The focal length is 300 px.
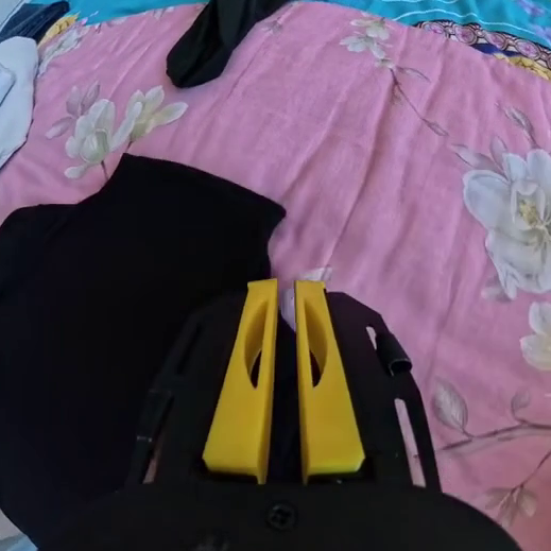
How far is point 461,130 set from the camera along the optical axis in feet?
0.60

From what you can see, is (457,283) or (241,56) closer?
(457,283)

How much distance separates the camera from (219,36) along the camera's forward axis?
21.8 centimetres

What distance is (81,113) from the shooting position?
0.28m

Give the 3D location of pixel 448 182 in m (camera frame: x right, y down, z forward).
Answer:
(0.117, -0.065, 0.178)

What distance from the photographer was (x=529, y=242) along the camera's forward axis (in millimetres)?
157

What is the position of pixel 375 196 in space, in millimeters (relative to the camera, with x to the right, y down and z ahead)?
(67, -53, 190)

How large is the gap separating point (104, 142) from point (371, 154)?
0.846 ft

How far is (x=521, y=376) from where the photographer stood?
0.15m

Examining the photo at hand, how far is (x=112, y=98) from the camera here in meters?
0.27

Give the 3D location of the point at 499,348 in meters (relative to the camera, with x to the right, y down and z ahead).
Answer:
(0.143, 0.046, 0.155)

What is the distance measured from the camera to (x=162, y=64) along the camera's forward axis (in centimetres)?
26.2

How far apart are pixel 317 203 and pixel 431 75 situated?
15.4 cm

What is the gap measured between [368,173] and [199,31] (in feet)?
0.77

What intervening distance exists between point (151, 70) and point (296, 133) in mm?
195

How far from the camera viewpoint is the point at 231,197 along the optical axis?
0.21 m

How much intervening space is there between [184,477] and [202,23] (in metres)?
0.36

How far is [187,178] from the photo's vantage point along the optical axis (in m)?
0.22

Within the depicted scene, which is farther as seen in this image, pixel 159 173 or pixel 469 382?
pixel 159 173

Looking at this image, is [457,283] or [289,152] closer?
[457,283]

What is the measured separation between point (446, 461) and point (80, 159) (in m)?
0.42
